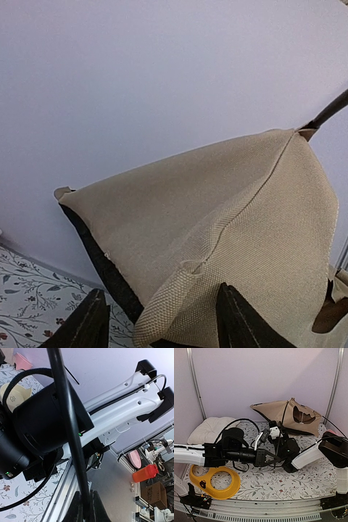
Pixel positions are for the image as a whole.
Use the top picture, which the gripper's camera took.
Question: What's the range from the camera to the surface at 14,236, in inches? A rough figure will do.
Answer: 19 in

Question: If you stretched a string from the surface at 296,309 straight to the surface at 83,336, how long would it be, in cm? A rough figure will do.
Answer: 11 cm

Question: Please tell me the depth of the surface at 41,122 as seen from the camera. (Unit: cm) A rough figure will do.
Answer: 48 cm

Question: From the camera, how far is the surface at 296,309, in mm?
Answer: 111 mm

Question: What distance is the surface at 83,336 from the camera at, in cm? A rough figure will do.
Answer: 6 cm

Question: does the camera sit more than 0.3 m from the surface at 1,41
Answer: yes

